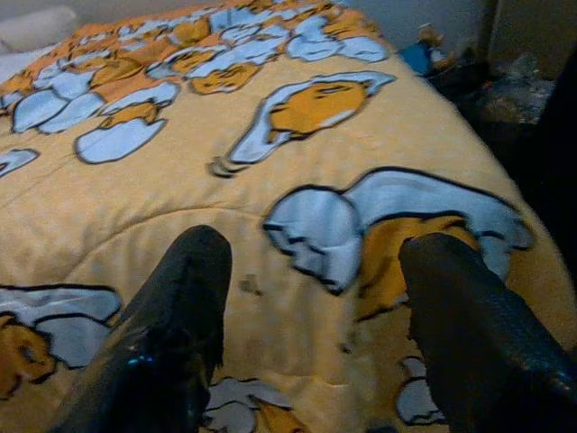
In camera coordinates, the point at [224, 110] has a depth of 49.5 centimeters.
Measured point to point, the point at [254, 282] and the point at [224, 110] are 26.6 centimeters apart.
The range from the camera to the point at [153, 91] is 61.1 centimeters.
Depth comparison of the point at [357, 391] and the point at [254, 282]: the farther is the point at [357, 391].
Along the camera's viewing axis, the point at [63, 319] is 35.1 centimeters out.
